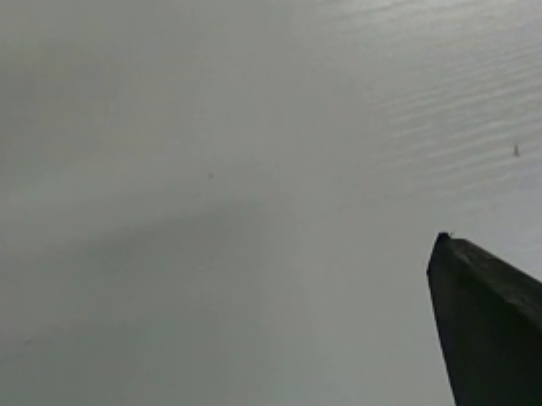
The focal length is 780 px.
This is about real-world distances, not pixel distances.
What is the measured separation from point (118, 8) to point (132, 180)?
5.5 centimetres

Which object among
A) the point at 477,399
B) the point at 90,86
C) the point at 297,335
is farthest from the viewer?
the point at 297,335

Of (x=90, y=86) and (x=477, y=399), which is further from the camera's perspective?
(x=90, y=86)

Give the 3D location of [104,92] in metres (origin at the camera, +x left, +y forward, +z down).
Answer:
(0.053, 0.245, -0.035)

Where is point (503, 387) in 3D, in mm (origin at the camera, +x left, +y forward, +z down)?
(-33, 114, 26)

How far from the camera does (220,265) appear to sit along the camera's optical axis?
25.9 cm

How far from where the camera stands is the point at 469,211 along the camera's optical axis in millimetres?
261

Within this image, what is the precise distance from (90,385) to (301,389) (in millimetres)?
72

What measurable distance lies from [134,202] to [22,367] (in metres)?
0.069

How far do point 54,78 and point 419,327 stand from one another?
14.6cm

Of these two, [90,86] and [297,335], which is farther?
[297,335]

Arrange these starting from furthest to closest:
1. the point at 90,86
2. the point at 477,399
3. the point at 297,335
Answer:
the point at 297,335, the point at 90,86, the point at 477,399

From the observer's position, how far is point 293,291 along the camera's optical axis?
263 mm

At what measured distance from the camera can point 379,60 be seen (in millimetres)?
249

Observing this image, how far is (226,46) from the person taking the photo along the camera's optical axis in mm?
245

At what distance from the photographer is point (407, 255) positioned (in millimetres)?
263

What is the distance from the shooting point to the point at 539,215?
26.3 centimetres

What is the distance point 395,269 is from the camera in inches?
10.38

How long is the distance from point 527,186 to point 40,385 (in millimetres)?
176

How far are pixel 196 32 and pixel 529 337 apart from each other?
167 mm

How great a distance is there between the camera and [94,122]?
24.7cm

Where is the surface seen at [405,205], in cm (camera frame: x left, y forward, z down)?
(-4.4, 25.9, 0.1)
